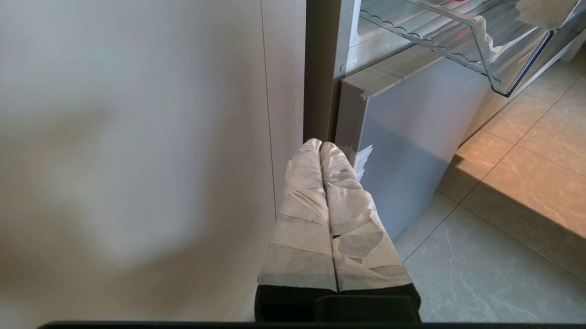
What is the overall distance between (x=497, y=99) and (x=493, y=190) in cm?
44.1

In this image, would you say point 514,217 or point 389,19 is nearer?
point 389,19

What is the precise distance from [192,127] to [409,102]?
346 millimetres

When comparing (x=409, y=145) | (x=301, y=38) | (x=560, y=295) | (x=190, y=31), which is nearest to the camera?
(x=190, y=31)

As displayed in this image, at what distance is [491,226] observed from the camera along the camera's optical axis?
114.5 centimetres

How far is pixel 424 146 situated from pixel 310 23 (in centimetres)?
42.9

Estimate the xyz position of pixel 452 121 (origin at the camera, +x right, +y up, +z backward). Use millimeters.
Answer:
(392, 116, -731)

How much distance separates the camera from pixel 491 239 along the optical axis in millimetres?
1109

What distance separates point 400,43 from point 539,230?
1.100 meters

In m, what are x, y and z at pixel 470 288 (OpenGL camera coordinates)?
(0.593, -0.400, -0.986)

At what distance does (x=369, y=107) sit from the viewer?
40.3 centimetres

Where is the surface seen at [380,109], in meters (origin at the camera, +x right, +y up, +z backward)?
(0.126, 0.085, -0.428)

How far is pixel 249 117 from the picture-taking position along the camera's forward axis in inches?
15.06

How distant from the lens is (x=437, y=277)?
1.014 m

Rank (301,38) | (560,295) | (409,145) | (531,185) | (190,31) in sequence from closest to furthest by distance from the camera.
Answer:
1. (190,31)
2. (301,38)
3. (409,145)
4. (560,295)
5. (531,185)

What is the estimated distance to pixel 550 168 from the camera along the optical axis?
1346 mm

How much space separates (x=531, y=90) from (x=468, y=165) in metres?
0.877

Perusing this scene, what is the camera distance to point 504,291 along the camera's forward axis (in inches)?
38.50

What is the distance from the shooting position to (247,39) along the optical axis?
318 millimetres

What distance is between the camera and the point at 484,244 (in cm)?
109.5

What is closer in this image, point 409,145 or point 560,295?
point 409,145

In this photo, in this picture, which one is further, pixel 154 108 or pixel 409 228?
pixel 409 228
